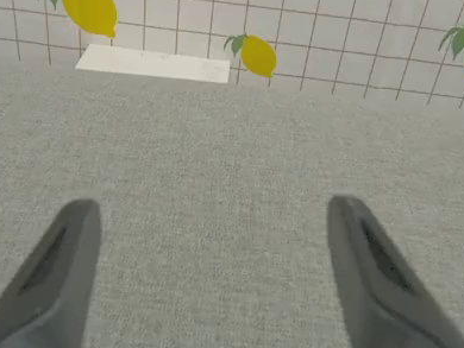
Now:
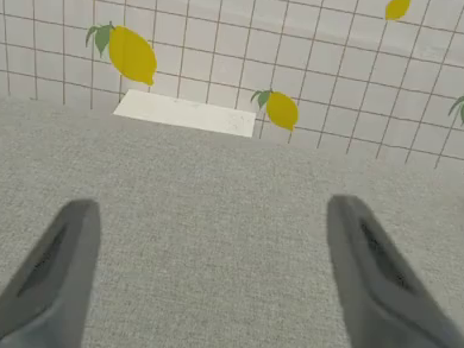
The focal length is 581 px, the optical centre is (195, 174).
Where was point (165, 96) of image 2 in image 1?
[130, 49]
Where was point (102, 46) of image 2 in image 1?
out of view
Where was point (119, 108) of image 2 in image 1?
[78, 65]
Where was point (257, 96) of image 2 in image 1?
[230, 42]
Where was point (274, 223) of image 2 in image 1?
[249, 184]
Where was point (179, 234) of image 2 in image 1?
[126, 207]
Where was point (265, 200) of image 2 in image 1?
[237, 155]
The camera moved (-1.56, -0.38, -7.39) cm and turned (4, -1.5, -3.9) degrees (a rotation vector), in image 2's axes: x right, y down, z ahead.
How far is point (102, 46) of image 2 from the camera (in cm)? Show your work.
Match in image 1: out of view, so can't triangulate
Estimated depth ≈ 93.8 cm
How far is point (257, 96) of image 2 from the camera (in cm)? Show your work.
Match in image 1: (230, 42)
Lens distortion: small
Corrected for the turn = (230, 42) rotated by (-4, 1.5, 3.9) degrees = (252, 87)
Shift in y = 87 − 96 = -9 px, too small to triangulate
Estimated depth ≈ 94.4 cm
